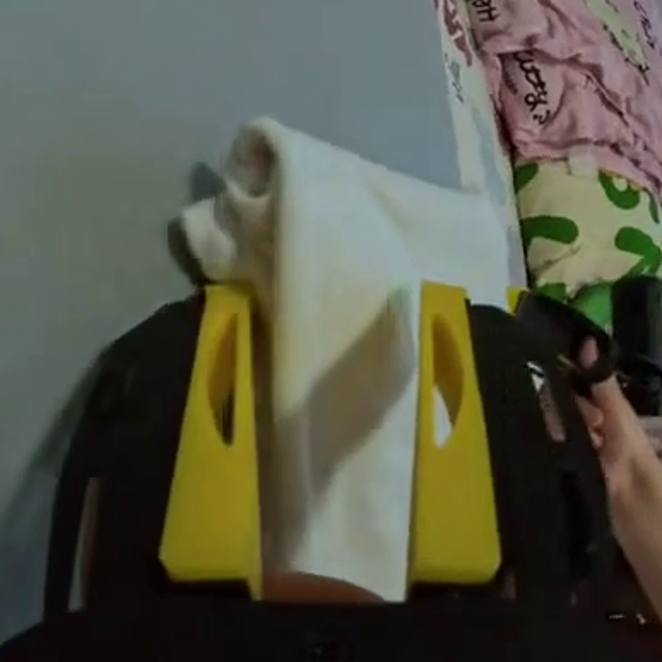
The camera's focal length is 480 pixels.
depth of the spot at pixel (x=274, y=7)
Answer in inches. 10.5
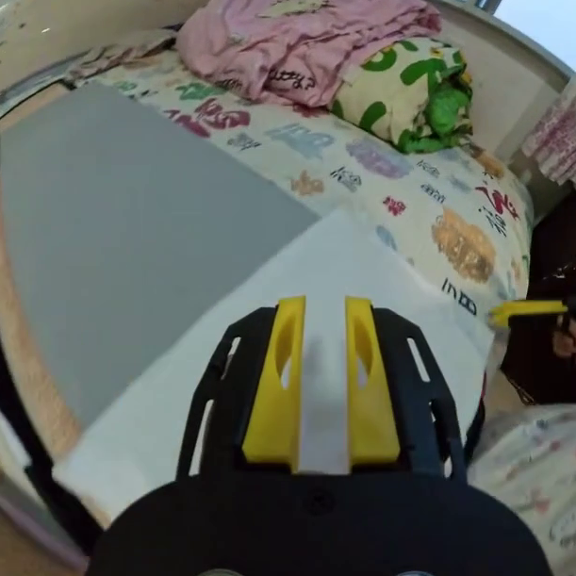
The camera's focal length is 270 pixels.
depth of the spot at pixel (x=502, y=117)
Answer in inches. 39.8
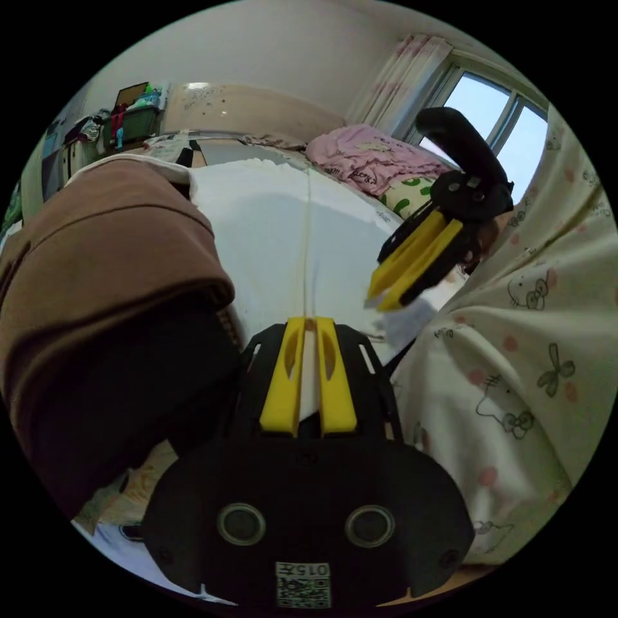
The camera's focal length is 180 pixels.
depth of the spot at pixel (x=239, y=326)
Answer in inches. 8.0
